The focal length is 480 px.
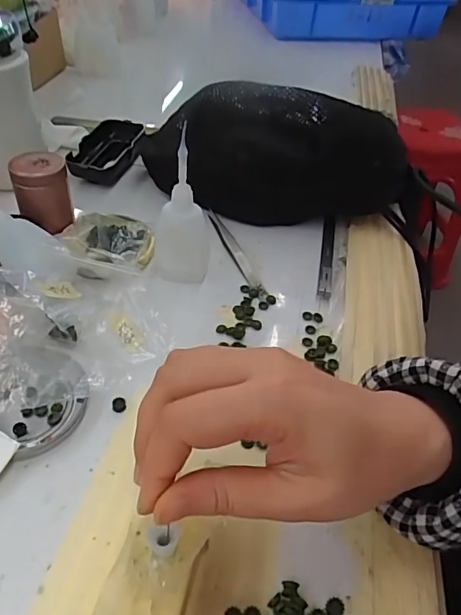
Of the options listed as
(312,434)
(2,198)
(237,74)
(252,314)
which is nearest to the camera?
(312,434)

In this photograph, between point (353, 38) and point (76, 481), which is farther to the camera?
point (353, 38)

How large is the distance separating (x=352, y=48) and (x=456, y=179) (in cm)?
63.7

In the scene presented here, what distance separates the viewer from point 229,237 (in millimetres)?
434

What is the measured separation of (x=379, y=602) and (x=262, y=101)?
1.372 ft

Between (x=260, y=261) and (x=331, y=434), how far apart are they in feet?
0.83

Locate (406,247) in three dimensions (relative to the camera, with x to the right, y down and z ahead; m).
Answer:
(0.168, -0.057, 0.460)

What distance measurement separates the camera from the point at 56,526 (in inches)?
10.12

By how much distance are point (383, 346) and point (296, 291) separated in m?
0.08

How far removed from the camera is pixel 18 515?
0.26 metres

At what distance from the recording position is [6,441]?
273 mm

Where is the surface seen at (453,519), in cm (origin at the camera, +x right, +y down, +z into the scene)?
(10.5, 10.0, 22.7)

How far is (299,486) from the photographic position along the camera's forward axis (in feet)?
0.63

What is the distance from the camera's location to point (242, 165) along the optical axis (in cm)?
43.2

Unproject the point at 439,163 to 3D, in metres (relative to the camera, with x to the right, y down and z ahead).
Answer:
(0.597, -0.411, 1.380)

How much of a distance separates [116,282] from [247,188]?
0.15 meters

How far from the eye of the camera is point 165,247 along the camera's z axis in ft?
1.24

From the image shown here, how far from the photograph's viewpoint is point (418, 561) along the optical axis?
0.26 metres

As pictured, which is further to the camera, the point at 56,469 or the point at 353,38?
the point at 353,38

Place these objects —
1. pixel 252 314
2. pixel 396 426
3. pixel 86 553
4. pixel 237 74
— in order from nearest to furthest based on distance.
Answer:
pixel 396 426 < pixel 86 553 < pixel 252 314 < pixel 237 74

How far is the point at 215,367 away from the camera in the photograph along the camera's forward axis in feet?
0.67

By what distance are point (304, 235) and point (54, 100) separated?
445 mm

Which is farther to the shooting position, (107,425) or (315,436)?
(107,425)
